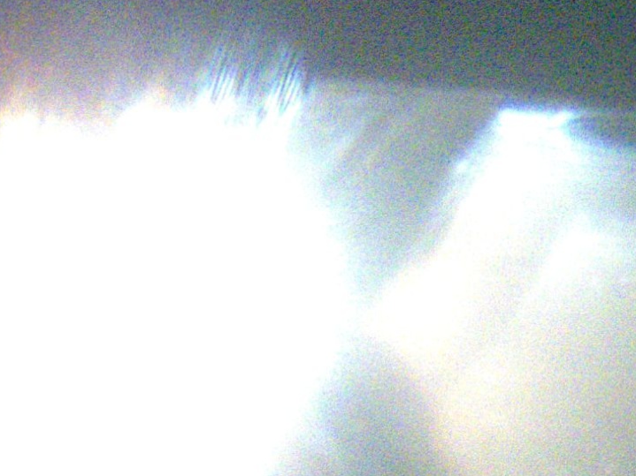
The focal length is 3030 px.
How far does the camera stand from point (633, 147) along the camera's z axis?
56292mm

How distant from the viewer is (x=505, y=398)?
37.8 meters

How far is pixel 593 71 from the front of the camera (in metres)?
58.1

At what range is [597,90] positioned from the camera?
64.2 metres

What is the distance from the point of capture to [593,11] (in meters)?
55.5
